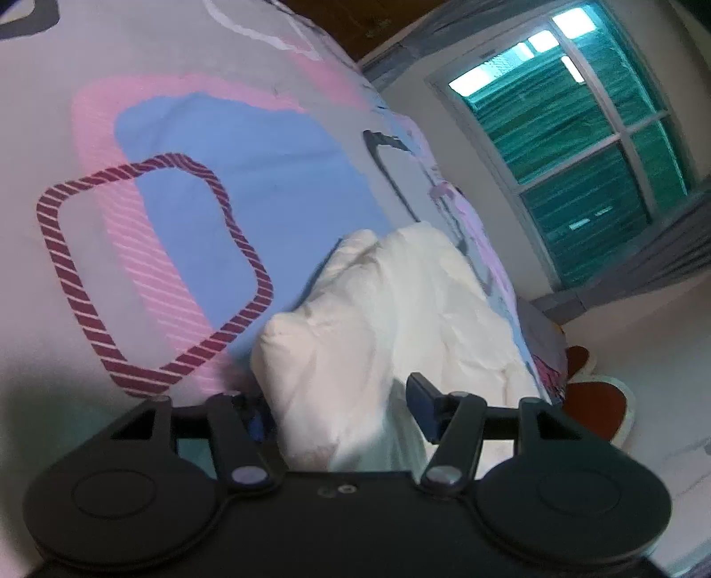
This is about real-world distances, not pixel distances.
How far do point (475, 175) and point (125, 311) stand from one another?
2.055m

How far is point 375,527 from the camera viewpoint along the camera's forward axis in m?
0.046

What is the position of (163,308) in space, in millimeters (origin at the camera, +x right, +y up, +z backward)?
(-82, -3, -130)

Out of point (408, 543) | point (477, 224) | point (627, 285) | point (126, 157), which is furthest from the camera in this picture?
point (627, 285)

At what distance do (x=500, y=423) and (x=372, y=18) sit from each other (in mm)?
2264

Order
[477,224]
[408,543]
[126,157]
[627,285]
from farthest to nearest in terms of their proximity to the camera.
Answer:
1. [627,285]
2. [477,224]
3. [126,157]
4. [408,543]

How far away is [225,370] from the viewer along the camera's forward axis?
0.144m

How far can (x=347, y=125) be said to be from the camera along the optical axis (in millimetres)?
408

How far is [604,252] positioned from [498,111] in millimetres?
1162

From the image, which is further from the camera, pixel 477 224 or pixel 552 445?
pixel 477 224

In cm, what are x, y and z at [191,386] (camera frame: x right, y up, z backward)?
(-6.8, -3.7, -12.7)

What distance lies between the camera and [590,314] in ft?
6.070

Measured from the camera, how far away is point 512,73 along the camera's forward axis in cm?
146.4

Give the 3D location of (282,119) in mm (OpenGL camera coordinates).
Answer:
(-62, 169, -273)

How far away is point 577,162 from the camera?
1.555 metres

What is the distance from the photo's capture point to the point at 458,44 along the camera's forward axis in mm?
1447

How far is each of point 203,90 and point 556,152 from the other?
210.7 cm

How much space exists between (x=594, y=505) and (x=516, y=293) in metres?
2.268

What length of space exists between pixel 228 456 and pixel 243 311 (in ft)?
0.353

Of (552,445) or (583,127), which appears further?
(583,127)

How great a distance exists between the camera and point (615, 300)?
5.647 feet

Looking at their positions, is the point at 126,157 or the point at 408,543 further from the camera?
the point at 126,157

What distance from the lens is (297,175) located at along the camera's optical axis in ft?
0.827
